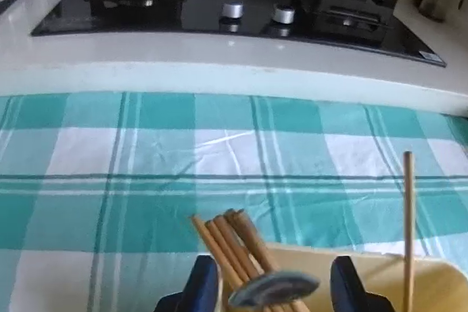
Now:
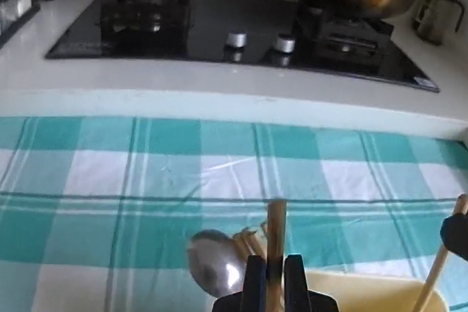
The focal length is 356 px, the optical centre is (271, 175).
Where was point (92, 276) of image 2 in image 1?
[76, 262]
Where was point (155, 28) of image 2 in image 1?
[147, 3]
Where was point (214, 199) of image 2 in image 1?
[209, 176]
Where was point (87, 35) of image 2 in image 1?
[76, 11]
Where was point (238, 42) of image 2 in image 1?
[235, 13]
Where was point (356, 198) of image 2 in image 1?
[363, 174]
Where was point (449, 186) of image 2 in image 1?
[460, 163]
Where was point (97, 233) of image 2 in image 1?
[82, 215]
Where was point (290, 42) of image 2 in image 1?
[289, 13]
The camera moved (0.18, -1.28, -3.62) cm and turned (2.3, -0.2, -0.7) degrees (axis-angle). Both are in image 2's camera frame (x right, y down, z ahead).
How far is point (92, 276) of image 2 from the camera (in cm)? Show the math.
Match in image 1: (76, 262)
Lens distortion: too large to triangulate
Depth: about 31.6 cm
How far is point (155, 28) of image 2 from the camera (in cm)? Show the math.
Match in image 1: (147, 3)
Lens distortion: too large to triangulate
Depth: about 61.2 cm
